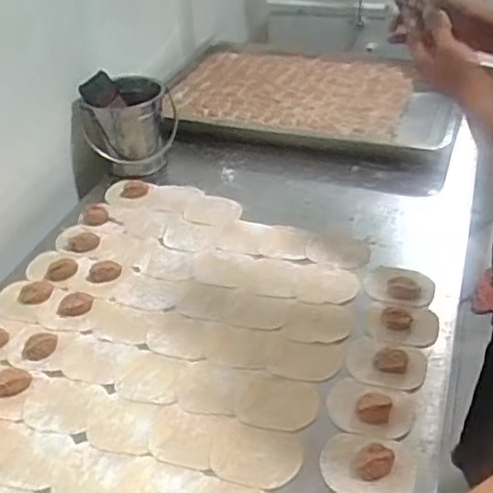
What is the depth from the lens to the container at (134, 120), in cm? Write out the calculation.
Edge pixels: (79, 123), (179, 123)
Physical size across the view ≈ 17.3 cm
Size in pixels = 179 - 79 = 100 px
Focal length ≈ 640 px
Distance = focal length · physical size / size in pixels = 640 · 17.3 / 100 = 110.7 cm
